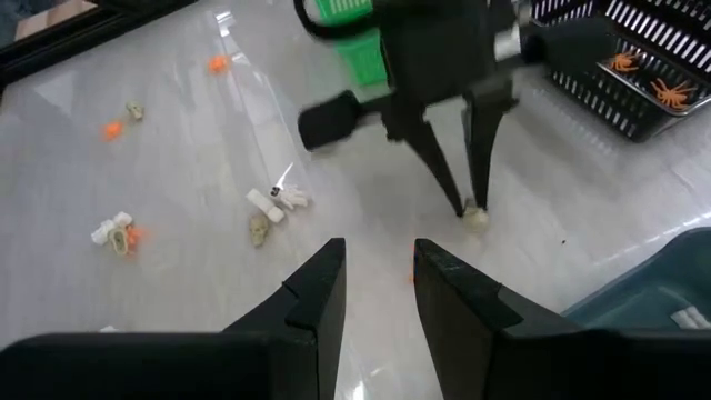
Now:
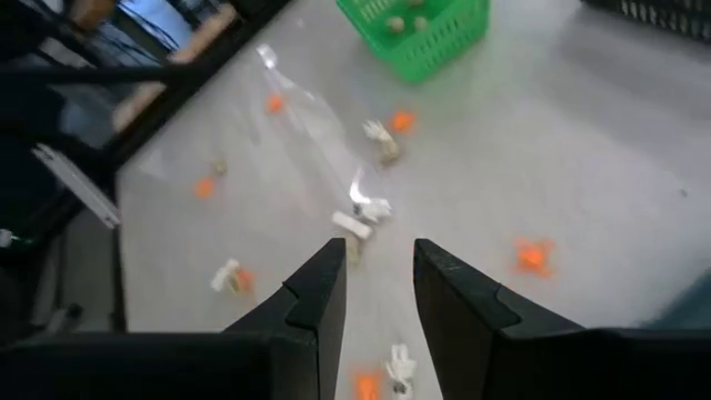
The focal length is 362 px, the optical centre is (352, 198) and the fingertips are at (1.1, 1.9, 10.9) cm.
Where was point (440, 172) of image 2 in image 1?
[367, 176]
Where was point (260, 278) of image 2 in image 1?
[152, 239]
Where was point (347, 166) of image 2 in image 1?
[275, 148]
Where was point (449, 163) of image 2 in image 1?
[377, 170]
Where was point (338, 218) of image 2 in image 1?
[253, 196]
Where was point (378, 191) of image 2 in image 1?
[300, 179]
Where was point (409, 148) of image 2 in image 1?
[344, 146]
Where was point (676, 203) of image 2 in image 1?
[557, 251]
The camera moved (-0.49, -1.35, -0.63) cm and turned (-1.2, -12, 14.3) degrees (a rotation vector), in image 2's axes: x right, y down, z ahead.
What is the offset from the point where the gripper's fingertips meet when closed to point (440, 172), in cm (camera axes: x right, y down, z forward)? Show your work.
In image 1: (367, 176)
Lens distortion: small
Without the rotation = (367, 176) rotated by (1.2, 12, -14.3) degrees = (437, 155)
Disparity in y = 155 − 172 = -17 px
Pixels from centre = 155 − 198 = -43 px
Depth = (focal length × move down − pixels from centre × move ahead) / disparity = (362 × (-1.35) − (-43) × (-0.63)) / (-17) = (-488.7 − 27.09) / (-17) = -515.79 / (-17) = 30.3 cm
Right of the camera = (x − centre x) × depth / focal length = (440 − 352) × 30.3 / 362 = 7.4 cm
Down from the camera = (y − centre y) × depth / focal length = (172 − 198) × 30.3 / 362 = -2.2 cm
From the fingertips = (right, down, depth) − fingertips = (7.4, -2.2, 30.3) − (1.1, 1.9, 10.9) = (6.3, -4.1, 19.4) cm
Between the fingers? no
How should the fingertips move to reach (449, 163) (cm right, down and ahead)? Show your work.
In image 1: (377, 170)
Lens distortion: small
Without the rotation = (377, 170) rotated by (1.2, 12, -14.3) degrees = (446, 146)
Disparity in y = 146 − 163 = -17 px
Pixels from centre = 146 − 198 = -52 px
Depth = (focal length × move down − pixels from centre × move ahead) / disparity = (362 × (-1.35) − (-52) × (-0.63)) / (-17) = (-488.7 − 32.76) / (-17) = -521.46 / (-17) = 30.7 cm
Right of the camera = (x − centre x) × depth / focal length = (449 − 352) × 30.7 / 362 = 8.2 cm
Down from the camera = (y − centre y) × depth / focal length = (163 − 198) × 30.7 / 362 = -3.0 cm
From the fingertips = (right, down, depth) − fingertips = (8.2, -3.0, 30.7) − (1.1, 1.9, 10.9) = (7.1, -4.9, 19.8) cm
Between the fingers? no
